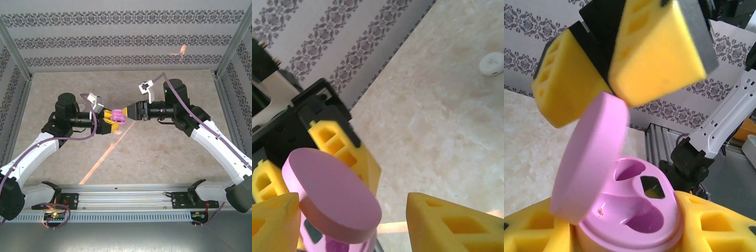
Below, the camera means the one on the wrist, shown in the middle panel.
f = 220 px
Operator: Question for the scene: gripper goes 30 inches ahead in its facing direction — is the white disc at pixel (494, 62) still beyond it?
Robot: no
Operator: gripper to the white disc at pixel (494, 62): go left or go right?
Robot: right
